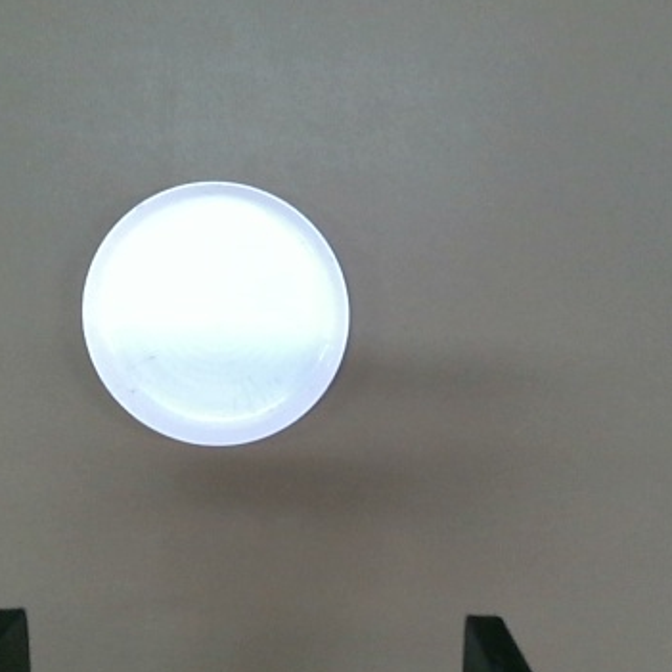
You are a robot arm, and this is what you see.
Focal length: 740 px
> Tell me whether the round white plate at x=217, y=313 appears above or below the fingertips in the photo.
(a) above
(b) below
(a)
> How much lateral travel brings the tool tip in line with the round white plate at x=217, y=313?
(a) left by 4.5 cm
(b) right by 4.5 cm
(a)
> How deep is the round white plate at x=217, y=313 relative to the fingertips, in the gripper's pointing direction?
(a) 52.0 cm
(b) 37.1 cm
(b)
